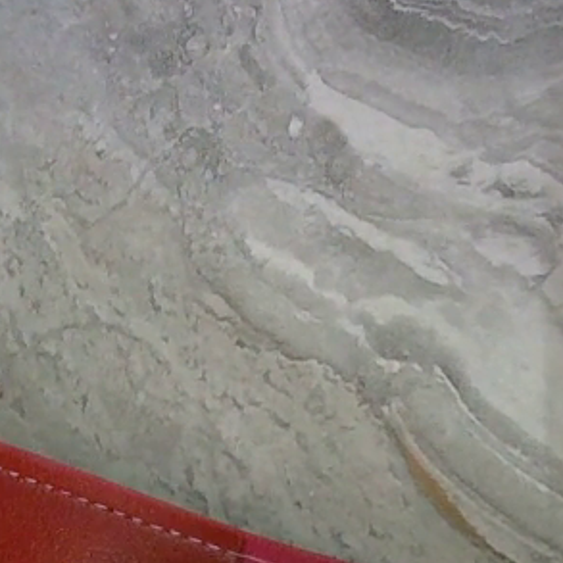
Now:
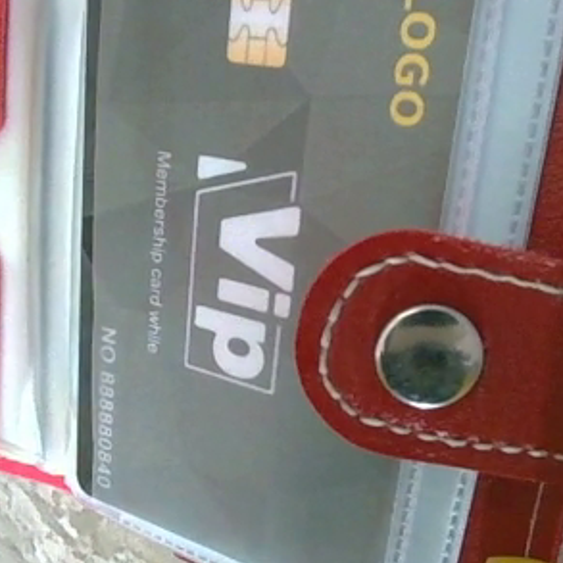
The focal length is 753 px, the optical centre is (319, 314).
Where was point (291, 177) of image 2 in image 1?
out of view
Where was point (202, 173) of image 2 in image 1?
out of view
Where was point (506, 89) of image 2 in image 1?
out of view
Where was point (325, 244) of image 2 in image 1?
out of view
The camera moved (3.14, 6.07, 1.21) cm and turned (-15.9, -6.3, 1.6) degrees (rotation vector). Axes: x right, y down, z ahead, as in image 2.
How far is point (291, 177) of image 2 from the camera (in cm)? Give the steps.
Same point in image 1: out of view, so can't triangulate
Depth ≈ 9.5 cm
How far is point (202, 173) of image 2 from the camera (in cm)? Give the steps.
Same point in image 1: out of view, so can't triangulate
Depth ≈ 10.1 cm
